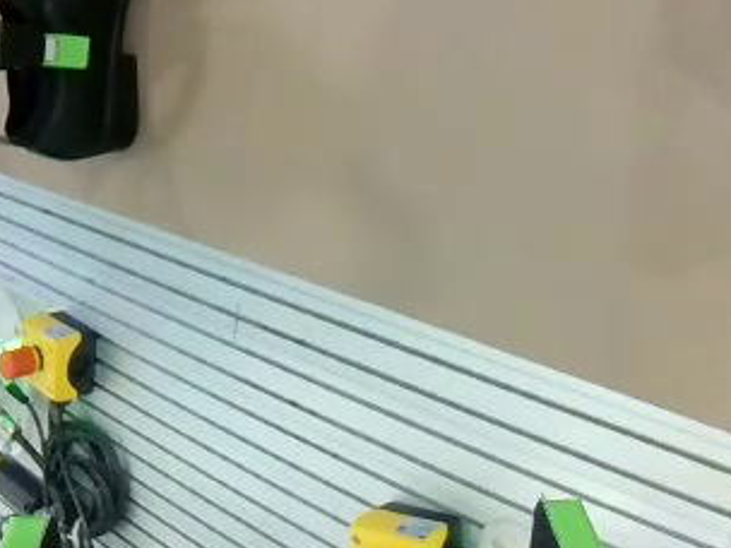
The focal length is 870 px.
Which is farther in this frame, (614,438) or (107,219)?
(107,219)

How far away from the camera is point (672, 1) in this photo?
0.398 meters

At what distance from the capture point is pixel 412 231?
514mm

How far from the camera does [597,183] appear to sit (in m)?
0.440

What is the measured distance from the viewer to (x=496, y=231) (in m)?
0.480

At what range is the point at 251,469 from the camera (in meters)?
0.830

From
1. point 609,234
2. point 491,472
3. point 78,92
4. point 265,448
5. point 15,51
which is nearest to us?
point 609,234

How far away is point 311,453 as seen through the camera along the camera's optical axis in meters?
0.776

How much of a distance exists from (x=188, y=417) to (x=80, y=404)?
7.80 inches

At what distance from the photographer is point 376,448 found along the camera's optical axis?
2.398 feet

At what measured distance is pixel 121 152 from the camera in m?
0.663

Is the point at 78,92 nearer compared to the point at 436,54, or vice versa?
the point at 436,54

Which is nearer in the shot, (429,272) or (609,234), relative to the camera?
(609,234)

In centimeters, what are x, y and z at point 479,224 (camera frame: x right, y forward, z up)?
(6.4, 48.6, 2.8)

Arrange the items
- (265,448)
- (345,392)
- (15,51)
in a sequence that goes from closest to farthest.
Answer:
(15,51) → (345,392) → (265,448)

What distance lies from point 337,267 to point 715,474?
0.294m

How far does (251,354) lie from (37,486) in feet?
1.463

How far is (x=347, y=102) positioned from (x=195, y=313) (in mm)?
379

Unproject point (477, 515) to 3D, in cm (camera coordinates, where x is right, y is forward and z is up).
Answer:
(9.2, 67.8, -19.3)

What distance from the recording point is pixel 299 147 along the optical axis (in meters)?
0.555

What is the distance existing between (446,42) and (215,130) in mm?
195

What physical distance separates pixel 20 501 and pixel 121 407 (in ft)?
0.845

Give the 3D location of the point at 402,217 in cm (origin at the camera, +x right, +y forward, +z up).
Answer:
(2.2, 51.7, 3.4)
